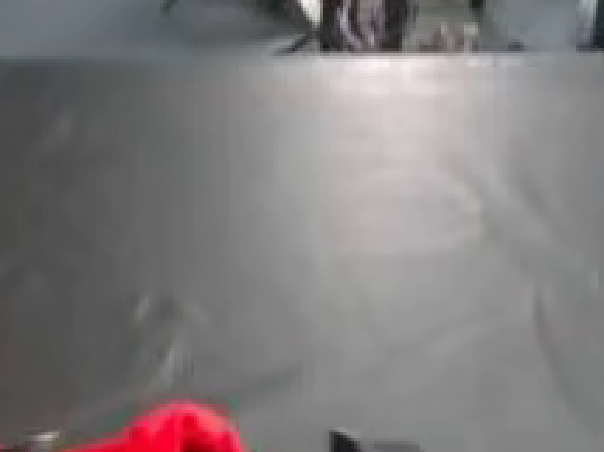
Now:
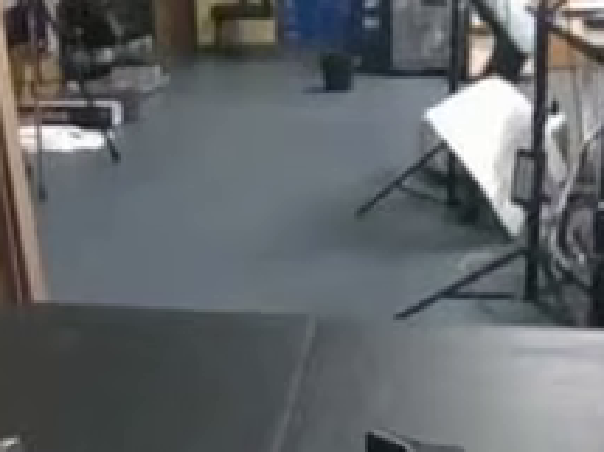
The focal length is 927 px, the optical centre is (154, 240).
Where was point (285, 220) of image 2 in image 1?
[88, 17]
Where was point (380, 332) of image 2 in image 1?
[72, 68]
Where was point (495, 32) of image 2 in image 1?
out of view
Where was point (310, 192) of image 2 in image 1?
out of view
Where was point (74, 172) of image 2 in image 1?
out of view
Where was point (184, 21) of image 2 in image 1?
out of view
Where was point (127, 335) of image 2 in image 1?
out of view
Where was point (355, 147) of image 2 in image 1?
out of view
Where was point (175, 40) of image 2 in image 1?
out of view
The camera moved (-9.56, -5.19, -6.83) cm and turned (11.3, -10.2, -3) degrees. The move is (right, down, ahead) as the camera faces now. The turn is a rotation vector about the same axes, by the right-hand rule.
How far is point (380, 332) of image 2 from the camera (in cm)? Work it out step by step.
In image 1: (72, 68)
Lens distortion: small
Corrected for the turn = (72, 68) rotated by (-11.3, 10.2, 3) degrees = (242, 253)
Disparity in x = 242 - 380 = -138 px
Pixels from centre = 242 - 154 = 88 px
Depth = (focal length * move right - pixels from centre * move ahead) / disparity = (927 * (-9.56) - 88 * (-6.83)) / (-138) = (-8862.12 - (-601.04)) / (-138) = -8261.08 / (-138) = 59.9 cm
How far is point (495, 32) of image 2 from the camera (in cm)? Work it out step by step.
In image 1: out of view, so can't triangulate
Depth: about 358.3 cm
